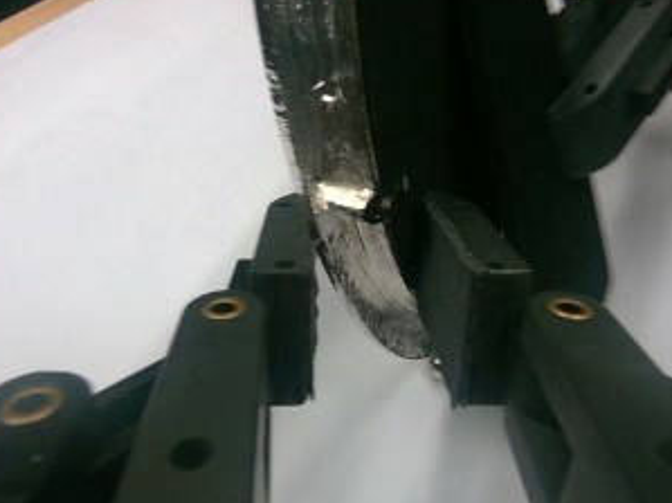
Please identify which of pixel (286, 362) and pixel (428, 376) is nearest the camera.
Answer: pixel (286, 362)
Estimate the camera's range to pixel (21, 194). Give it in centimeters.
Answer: 24.6
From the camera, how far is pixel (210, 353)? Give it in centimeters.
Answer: 6.7
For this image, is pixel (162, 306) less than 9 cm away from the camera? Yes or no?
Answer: no
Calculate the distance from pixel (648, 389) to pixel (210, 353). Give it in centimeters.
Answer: 5.7
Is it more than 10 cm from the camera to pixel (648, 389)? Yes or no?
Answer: no
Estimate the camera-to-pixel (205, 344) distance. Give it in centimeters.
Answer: 6.9
